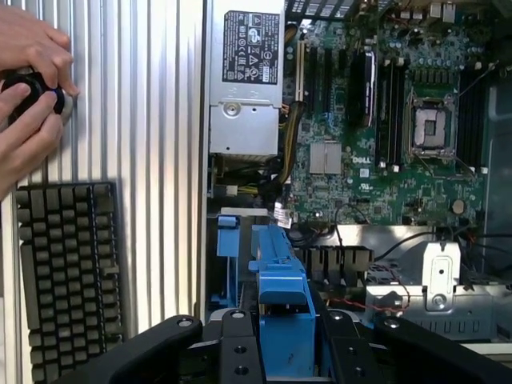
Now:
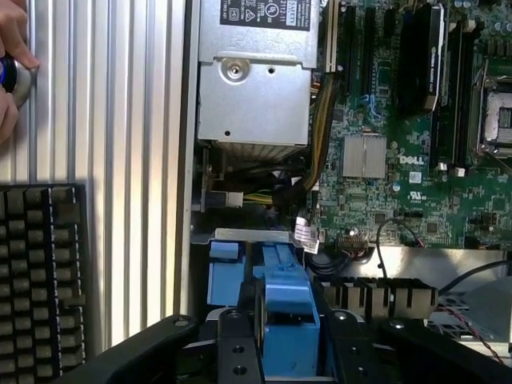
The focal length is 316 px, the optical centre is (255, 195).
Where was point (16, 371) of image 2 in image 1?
[70, 322]
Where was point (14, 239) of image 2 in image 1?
[67, 224]
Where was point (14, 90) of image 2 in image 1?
[62, 112]
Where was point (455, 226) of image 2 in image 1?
[395, 209]
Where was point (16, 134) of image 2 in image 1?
[61, 144]
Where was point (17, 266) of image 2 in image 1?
[69, 243]
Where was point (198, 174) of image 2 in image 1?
[209, 173]
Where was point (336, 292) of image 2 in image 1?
[303, 253]
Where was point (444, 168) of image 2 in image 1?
[383, 166]
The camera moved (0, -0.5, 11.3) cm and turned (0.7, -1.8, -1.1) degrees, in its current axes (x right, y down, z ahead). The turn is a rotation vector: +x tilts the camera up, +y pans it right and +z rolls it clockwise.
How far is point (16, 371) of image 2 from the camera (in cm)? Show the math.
Same point in image 1: (70, 322)
Lens distortion: small
Corrected for the turn = (70, 322) rotated by (-0.7, 1.8, 1.1) degrees = (80, 321)
Disparity in x = 80 - 16 = 64 px
Pixels from centre = 80 - 255 = -175 px
Depth = (focal length * move right - pixels from centre * move ahead) / disparity = (316 * 0 - (-175) * 11.3) / 64 = (0 - (-1977.5)) / 64 = 1977.5 / 64 = 30.9 cm
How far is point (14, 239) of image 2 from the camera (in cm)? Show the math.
Same point in image 1: (67, 224)
Lens distortion: small
Corrected for the turn = (67, 224) rotated by (-0.7, 1.8, 1.1) degrees = (79, 224)
Disparity in x = 79 - 14 = 65 px
Pixels from centre = 79 - 255 = -176 px
Depth = (focal length * move right - pixels from centre * move ahead) / disparity = (316 * 0 - (-176) * 11.3) / 65 = (0 - (-1988.8)) / 65 = 1988.8 / 65 = 30.6 cm
